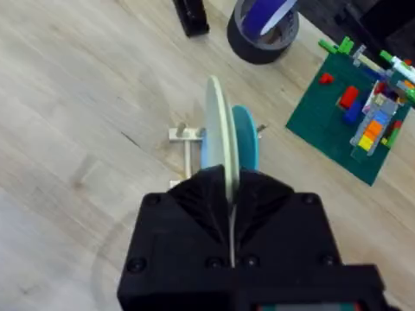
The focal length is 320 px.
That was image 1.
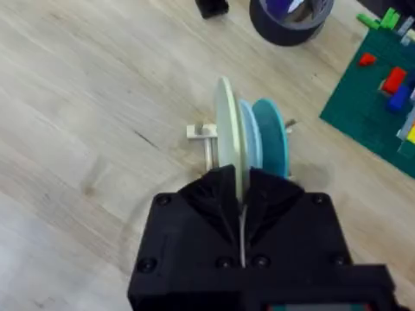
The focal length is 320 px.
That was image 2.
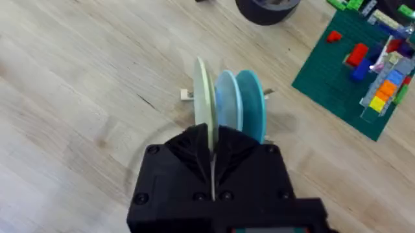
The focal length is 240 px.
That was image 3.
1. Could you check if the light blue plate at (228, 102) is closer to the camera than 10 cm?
no
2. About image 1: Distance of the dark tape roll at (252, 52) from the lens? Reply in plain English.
Roughly 43 cm.
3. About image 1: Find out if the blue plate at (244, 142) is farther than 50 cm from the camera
no
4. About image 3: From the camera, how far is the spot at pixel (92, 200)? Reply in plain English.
I'd estimate 33 cm.
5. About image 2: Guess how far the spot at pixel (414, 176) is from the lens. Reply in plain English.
I'd estimate 39 cm.
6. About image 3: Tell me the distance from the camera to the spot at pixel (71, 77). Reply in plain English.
That's 33 cm.
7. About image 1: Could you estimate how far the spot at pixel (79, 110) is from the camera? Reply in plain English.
Somewhere near 42 cm.
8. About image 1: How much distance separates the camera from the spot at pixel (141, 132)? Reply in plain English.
The spot at pixel (141, 132) sits about 42 cm away.
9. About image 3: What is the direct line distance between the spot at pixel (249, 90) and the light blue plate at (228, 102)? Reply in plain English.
They're about 3 cm apart.
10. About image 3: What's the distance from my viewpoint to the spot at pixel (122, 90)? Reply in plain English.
Close to 34 cm.
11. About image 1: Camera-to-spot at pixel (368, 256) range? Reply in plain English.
It's 45 cm away.
